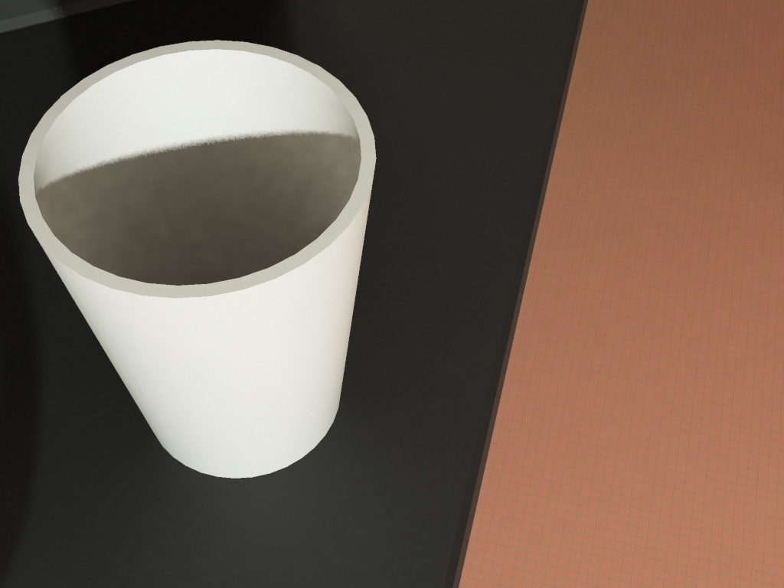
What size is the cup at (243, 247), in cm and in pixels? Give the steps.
Physical size ≈ 9.8 cm
Opposite edges: (129, 56), (338, 404)
Apparent size = √((338 − 129)² + (404 − 56)²) = 406 px
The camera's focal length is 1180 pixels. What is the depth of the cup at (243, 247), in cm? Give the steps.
Depth = focal length × physical size ÷ apparent size = 1180 × 9.8 ÷ 406 = 28.5 cm
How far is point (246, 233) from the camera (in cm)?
30.0
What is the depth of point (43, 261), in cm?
33.8
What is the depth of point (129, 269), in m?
0.286
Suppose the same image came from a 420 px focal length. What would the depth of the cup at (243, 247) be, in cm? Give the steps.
Depth = focal length × physical size ÷ apparent size = 420 × 9.8 ÷ 406 = 10.1 cm
